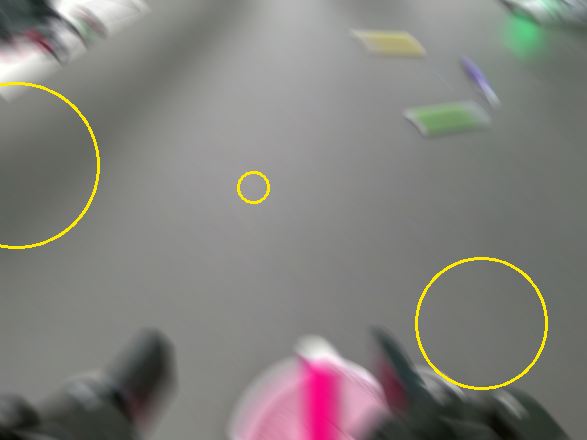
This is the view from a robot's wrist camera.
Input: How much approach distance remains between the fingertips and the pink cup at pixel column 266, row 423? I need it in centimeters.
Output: 5.8
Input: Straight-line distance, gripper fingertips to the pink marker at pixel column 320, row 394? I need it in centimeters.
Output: 4.2
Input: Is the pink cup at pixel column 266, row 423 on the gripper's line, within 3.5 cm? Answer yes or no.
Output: No.
